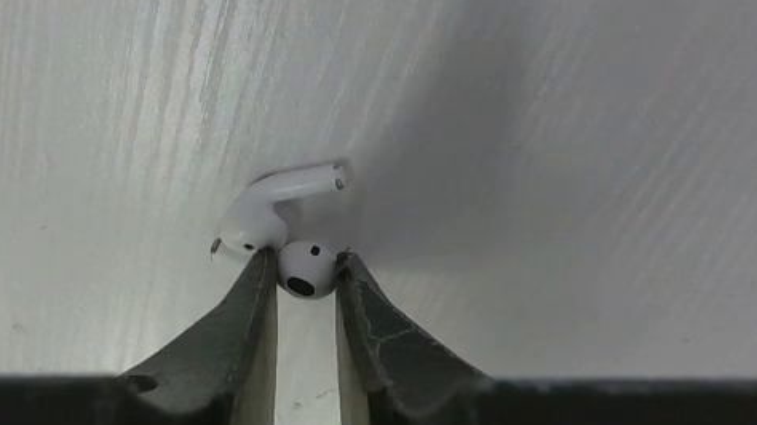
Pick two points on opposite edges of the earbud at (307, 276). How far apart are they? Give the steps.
Real size ≈ 1.3 cm
Opposite edges: (307, 242), (307, 297)
Apparent size = 297 - 242 = 55 px
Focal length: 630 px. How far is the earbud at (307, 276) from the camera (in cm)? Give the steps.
Distance from the camera = focal length · real size / apparent size = 630 · 1.3 / 55 = 14.9 cm
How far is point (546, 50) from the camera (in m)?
0.127
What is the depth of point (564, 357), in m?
0.155
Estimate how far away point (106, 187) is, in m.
0.158
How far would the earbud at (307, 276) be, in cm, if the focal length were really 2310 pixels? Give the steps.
Distance from the camera = focal length · real size / apparent size = 2310 · 1.3 / 55 = 54.6 cm
